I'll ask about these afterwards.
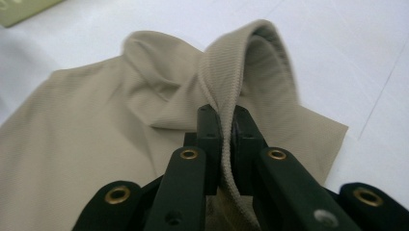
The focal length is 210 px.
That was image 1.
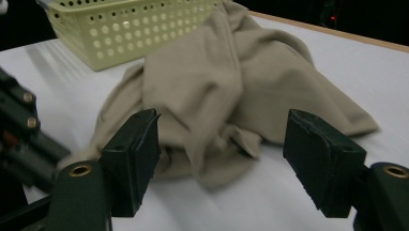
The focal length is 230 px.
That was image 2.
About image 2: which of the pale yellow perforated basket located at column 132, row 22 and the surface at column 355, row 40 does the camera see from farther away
Farther: the surface at column 355, row 40
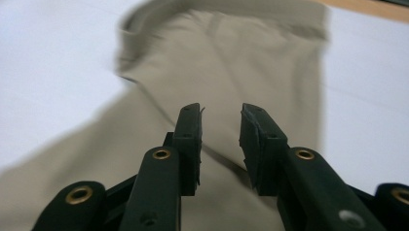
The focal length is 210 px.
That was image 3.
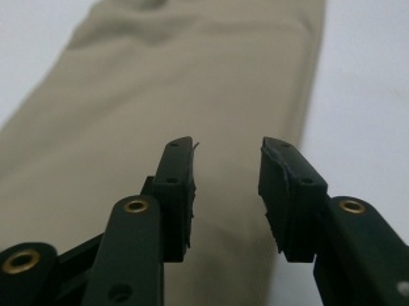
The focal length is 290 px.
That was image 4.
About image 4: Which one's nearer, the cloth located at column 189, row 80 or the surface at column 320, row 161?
The nearer one is the surface at column 320, row 161.
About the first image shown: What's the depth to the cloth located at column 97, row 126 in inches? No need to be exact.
Around 6 inches.
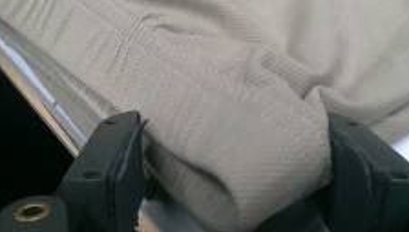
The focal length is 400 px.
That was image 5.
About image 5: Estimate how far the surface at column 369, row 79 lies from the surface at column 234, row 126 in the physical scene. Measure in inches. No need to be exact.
My estimate is 2 inches.
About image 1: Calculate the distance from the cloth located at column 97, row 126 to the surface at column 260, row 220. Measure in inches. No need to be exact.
Around 5 inches.
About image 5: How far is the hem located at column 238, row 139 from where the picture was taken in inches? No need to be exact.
Roughly 4 inches from the viewpoint.
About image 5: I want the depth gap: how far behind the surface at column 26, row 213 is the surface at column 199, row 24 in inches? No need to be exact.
The gap is 3 inches.
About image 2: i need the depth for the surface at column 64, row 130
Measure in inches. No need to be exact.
Roughly 9 inches.
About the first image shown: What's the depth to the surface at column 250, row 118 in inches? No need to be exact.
It's 4 inches away.
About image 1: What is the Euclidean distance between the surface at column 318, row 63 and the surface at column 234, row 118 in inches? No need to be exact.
roughly 5 inches
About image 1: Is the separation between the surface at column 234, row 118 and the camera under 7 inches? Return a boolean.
true
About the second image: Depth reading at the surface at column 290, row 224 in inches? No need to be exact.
It's roughly 6 inches from the lens.
